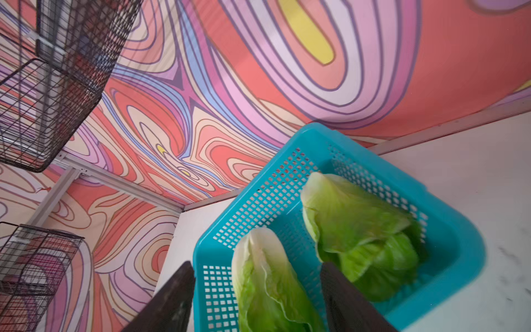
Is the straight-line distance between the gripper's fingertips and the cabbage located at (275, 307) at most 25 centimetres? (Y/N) Y
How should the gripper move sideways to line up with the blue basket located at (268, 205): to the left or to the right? Right
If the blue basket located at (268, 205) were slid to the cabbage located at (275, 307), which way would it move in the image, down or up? Down
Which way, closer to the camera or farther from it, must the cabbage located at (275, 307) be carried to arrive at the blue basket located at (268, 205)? Farther
